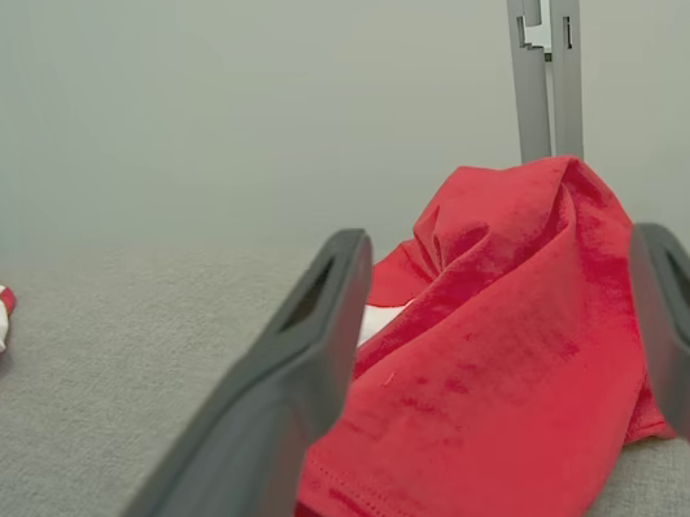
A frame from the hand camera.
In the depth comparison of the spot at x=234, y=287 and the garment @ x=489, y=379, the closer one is the garment @ x=489, y=379.
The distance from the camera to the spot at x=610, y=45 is 62.7 cm.
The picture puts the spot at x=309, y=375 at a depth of 8.5 cm.
